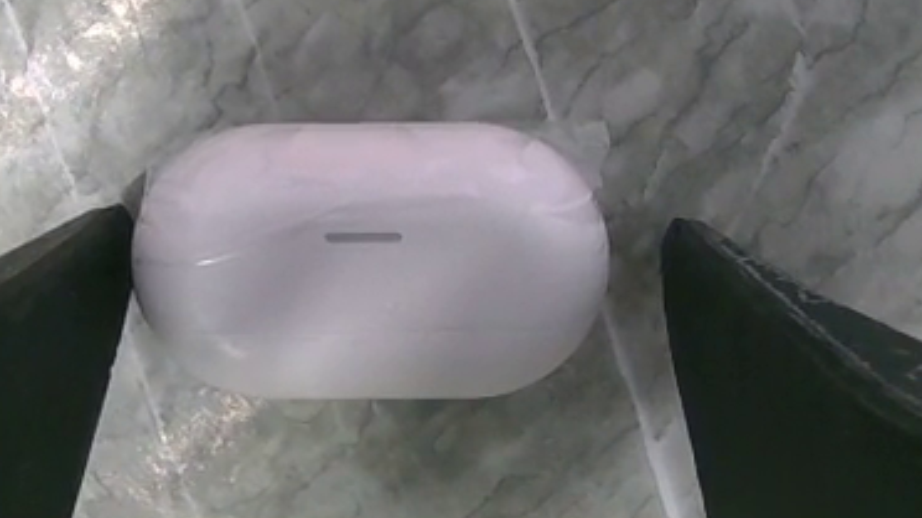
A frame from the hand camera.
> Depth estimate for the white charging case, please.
12.9 cm.
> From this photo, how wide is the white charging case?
3.8 cm.
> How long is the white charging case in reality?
6.5 cm.
